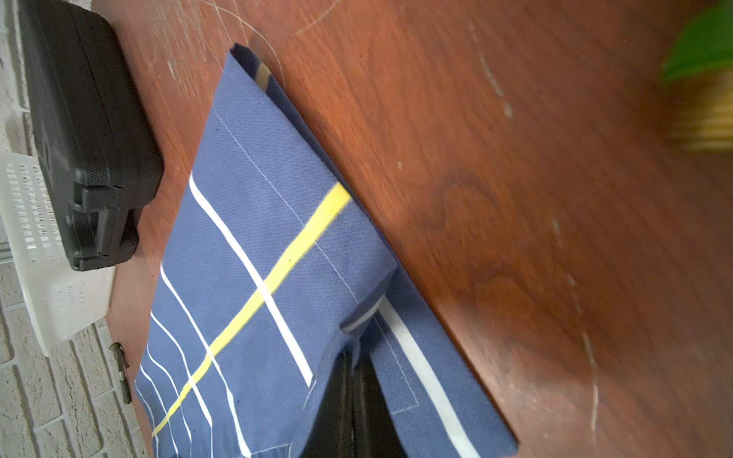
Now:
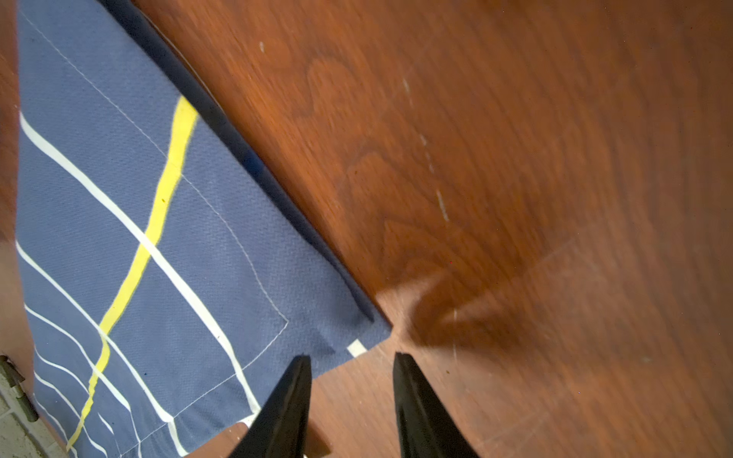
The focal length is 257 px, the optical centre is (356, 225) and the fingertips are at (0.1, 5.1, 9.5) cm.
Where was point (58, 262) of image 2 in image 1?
[184, 288]
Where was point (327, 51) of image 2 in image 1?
[468, 180]
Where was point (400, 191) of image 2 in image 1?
[536, 321]
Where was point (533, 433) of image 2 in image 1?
out of view
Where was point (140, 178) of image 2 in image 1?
[272, 238]
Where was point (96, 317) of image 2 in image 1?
[208, 339]
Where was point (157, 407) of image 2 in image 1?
[240, 437]
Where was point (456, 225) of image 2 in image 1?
[605, 372]
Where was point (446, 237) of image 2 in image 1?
[590, 381]
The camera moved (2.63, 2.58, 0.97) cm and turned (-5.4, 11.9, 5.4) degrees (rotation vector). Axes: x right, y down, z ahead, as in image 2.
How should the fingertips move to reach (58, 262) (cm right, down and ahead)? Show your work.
Match in image 1: (184, 288)
Lens distortion: small
Without the rotation = (184, 288) rotated by (5.4, -11.9, -5.4) degrees = (106, 293)
Disparity in x = 106 − 58 = 48 px
Pixels from centre = 106 − 356 = -250 px
Depth = (focal length × move right − pixels from centre × move ahead) ÷ disparity = (257 × 2.63 − (-250) × 0.97) ÷ 48 = (675.91 − (-242.5)) ÷ 48 = 918.41 ÷ 48 = 19.1 cm
Right of the camera ≈ -22.3 cm
Down from the camera ≈ 2.6 cm
From the fingertips = (right, down, depth) − fingertips = (-22.3, 2.6, 19.1) − (0.1, 5.1, 9.5) = (-22.4, -2.5, 9.6) cm
Between the fingers? no
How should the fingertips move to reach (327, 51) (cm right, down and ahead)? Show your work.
Match in image 1: (468, 180)
Lens distortion: small, but non-square pixels can throw off triangulation
Depth ≈ 8.0 cm
Right of the camera ≈ -0.9 cm
Down from the camera ≈ -5.1 cm
From the fingertips = (right, down, depth) − fingertips = (-0.9, -5.1, 8.0) − (0.1, 5.1, 9.5) = (-1.0, -10.2, -1.5) cm
Between the fingers? no
